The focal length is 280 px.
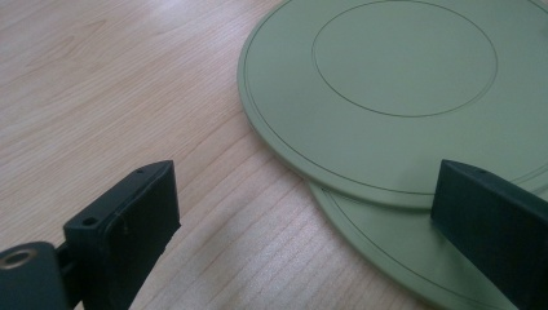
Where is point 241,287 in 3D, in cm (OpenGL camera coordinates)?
(-1.2, -4.9, -10.4)

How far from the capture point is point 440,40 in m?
0.132

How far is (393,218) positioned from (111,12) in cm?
24.2

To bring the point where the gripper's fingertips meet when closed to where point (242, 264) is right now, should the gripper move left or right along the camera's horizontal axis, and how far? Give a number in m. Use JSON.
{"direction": "left", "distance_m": 0.022}

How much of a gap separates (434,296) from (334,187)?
1.87 inches

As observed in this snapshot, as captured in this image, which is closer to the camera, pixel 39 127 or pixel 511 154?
pixel 511 154

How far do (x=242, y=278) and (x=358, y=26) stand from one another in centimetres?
13.2

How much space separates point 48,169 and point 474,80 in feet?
0.693

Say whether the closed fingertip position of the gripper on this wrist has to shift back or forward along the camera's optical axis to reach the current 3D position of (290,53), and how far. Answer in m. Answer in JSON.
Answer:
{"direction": "forward", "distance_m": 0.022}

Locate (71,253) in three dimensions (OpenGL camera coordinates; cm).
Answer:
(-4.1, -2.0, -5.7)

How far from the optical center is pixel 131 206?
65 mm

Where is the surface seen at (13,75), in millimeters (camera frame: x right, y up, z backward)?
(-175, 53, -187)

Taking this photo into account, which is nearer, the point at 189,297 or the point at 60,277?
the point at 60,277

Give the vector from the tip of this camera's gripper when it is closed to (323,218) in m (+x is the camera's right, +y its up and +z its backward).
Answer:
(0.011, -0.018, 0.000)

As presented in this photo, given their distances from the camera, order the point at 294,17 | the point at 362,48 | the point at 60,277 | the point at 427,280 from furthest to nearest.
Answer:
the point at 294,17, the point at 362,48, the point at 427,280, the point at 60,277

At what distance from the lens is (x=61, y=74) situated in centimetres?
18.2

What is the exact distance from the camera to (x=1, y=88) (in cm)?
18.1

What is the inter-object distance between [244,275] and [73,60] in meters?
0.186

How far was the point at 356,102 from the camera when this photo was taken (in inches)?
4.37

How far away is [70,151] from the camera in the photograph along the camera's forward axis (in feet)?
0.483

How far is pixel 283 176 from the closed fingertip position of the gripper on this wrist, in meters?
0.013

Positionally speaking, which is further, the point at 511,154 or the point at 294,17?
the point at 294,17

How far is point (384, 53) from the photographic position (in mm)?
129

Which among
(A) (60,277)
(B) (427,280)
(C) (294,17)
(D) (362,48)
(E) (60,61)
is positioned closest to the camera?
(A) (60,277)

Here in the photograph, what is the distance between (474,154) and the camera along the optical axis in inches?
3.77

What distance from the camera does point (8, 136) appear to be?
158mm
